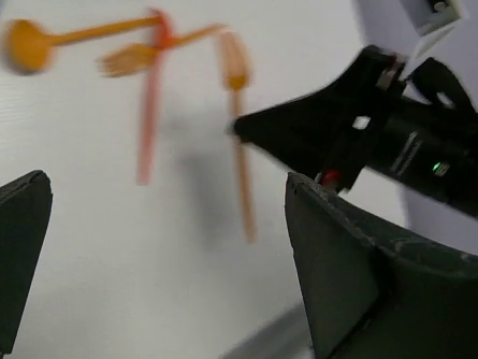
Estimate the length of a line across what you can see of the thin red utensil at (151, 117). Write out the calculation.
Physical span ≈ 17.6 cm
Edge pixels: (144, 183), (163, 12)
Span in pixels = √((163 - 144)² + (183 - 12)²) = 172 px
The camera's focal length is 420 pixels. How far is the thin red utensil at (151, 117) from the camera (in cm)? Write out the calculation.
Distance from the camera = focal length × physical span / span in pixels = 420 × 17.6 / 172 = 43.0 cm
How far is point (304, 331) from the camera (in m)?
0.493
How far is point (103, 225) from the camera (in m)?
0.354
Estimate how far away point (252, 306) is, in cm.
44.7
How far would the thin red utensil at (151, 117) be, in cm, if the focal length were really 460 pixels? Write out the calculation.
Distance from the camera = focal length × physical span / span in pixels = 460 × 17.6 / 172 = 47.1 cm
